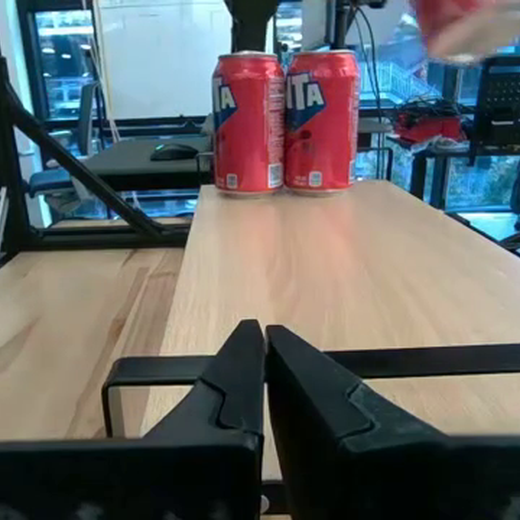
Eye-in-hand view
(1) From the tips of the fingers, how far is it to the red soda can near (250, 72)?
Solution: Measured at the fingertips, my distance to the red soda can near (250, 72) is 32.6cm.
